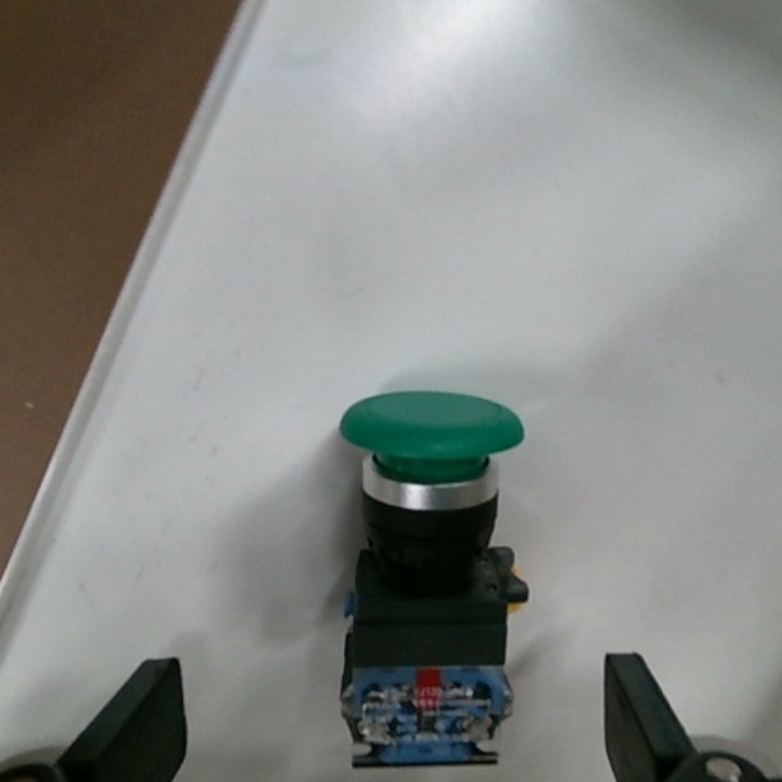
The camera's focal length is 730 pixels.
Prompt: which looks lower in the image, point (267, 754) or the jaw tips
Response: Point (267, 754)

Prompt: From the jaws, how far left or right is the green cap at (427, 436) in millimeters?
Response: Right 8 mm

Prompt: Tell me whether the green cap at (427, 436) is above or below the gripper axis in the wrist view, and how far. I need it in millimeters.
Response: Up 55 mm

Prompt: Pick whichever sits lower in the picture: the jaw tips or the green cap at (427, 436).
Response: The jaw tips

